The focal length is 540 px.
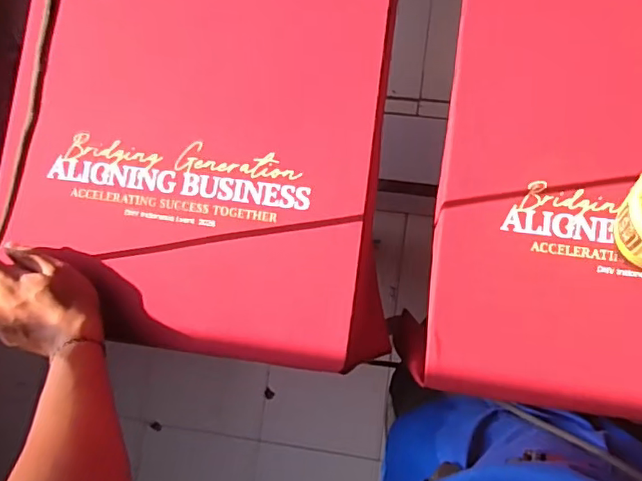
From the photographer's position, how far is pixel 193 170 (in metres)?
0.58

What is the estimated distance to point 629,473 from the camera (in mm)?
408

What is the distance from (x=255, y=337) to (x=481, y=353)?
227mm

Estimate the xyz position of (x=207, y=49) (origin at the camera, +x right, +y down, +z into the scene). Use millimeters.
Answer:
(-121, -209, 591)

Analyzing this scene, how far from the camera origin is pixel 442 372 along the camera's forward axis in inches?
20.55

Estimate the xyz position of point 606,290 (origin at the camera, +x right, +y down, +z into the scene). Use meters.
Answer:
(0.271, 0.048, 0.490)

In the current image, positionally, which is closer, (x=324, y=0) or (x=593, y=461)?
(x=593, y=461)

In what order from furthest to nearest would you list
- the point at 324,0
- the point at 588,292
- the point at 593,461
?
the point at 324,0 → the point at 588,292 → the point at 593,461

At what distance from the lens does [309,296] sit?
1.845 ft

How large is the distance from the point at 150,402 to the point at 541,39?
1.48 metres

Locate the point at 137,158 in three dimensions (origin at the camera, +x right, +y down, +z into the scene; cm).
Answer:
(-19.4, -9.1, 60.6)

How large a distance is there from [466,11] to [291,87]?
199 mm

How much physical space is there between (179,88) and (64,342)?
27.5 centimetres

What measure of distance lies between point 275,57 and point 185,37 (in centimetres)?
10.4

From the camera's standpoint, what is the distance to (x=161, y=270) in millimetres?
597

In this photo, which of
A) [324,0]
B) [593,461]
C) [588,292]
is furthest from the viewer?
[324,0]

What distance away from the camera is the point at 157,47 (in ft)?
1.98

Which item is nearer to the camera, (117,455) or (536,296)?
(117,455)

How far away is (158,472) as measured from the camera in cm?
162.0

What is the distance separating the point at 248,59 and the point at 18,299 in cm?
32.5

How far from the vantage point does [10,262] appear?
0.60 metres

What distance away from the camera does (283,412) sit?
1.51 meters
